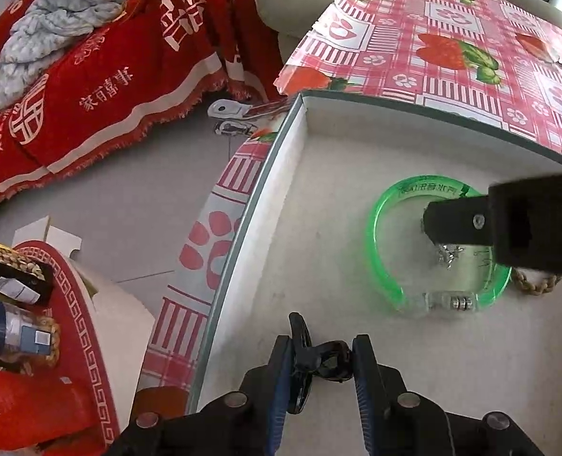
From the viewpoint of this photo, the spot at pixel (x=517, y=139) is 0.123 meters away.
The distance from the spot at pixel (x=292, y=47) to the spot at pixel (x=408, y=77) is 0.445 meters.
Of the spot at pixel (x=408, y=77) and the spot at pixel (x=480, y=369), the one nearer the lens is the spot at pixel (x=480, y=369).
